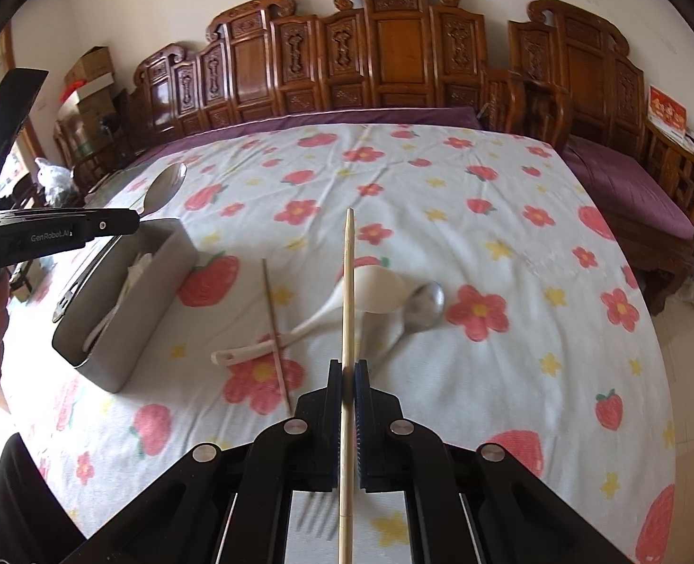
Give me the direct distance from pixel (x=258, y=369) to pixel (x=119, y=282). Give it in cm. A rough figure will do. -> I get 26 cm.
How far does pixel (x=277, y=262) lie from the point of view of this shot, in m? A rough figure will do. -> Pixel (x=277, y=262) sits about 0.30 m away.
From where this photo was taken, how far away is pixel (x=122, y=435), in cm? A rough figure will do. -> I'd estimate 18 cm.
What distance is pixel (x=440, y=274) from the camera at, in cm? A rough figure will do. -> 26 cm, roughly.
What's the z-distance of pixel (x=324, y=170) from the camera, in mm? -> 428 mm, roughly.
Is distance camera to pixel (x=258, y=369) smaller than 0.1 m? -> no
